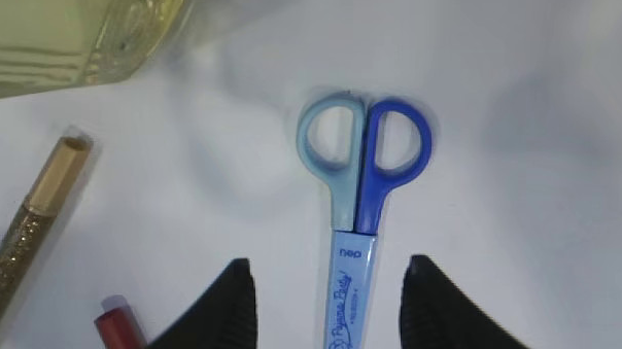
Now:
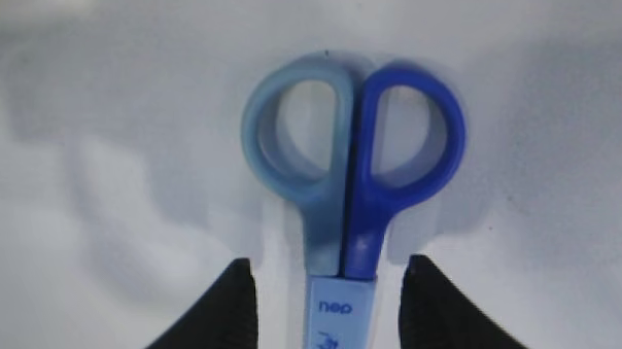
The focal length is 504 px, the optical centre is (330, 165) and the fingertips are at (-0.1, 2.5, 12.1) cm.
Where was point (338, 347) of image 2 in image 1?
[351, 282]
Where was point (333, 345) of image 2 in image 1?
[348, 280]
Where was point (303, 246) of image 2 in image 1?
[330, 214]
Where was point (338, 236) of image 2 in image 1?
[353, 205]
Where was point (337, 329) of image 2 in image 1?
[351, 269]
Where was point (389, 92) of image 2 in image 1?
[386, 114]
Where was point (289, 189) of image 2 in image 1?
[324, 173]
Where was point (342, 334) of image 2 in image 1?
[354, 272]
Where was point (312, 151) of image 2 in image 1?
[338, 151]
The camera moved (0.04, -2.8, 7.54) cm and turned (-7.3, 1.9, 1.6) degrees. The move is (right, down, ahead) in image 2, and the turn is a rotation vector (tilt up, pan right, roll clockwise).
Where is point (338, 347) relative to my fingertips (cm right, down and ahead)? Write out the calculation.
Match in image 1: (351, 282)
Lens distortion: small
With the camera's turn undone = (351, 282) rotated by (7.3, -1.9, -1.6) degrees = (336, 215)
Shift in y = 215 - 347 = -132 px
Pixels from centre = 215 - 165 = 50 px
Depth = (focal length * move down - pixels from centre * move ahead) / shift = (504 * (-2.8) - 50 * 7.54) / (-132) = (-1411.2 - 377) / (-132) = -1788.2 / (-132) = 13.5 cm
Right of the camera = (x - centre x) * depth / focal length = (338 - 330) * 13.5 / 504 = 0.2 cm
Down from the camera = (y - centre y) * depth / focal length = (347 - 165) * 13.5 / 504 = 4.9 cm
Offset = (right, down, depth) - fingertips = (0.2, 4.9, 13.5) - (-0.1, 2.5, 12.1) = (0.3, 2.4, 1.4) cm
Would closing now pinch that exact spot? no
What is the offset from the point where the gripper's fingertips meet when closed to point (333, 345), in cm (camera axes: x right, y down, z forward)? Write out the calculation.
Match in image 1: (348, 280)
Lens distortion: small
With the camera's turn undone = (348, 280) rotated by (7.3, -1.9, -1.6) degrees = (333, 214)
Shift in y = 214 - 345 = -131 px
Pixels from centre = 214 - 165 = 49 px
Depth = (focal length * move down - pixels from centre * move ahead) / shift = (504 * (-2.8) - 49 * 7.54) / (-131) = (-1411.2 - 369.46) / (-131) = -1780.66 / (-131) = 13.6 cm
Right of the camera = (x - centre x) * depth / focal length = (333 - 330) * 13.6 / 504 = 0.1 cm
Down from the camera = (y - centre y) * depth / focal length = (345 - 165) * 13.6 / 504 = 4.9 cm
Offset = (right, down, depth) - fingertips = (0.1, 4.9, 13.6) - (-0.1, 2.5, 12.1) = (0.2, 2.4, 1.5) cm
Would closing now pinch that exact spot? no
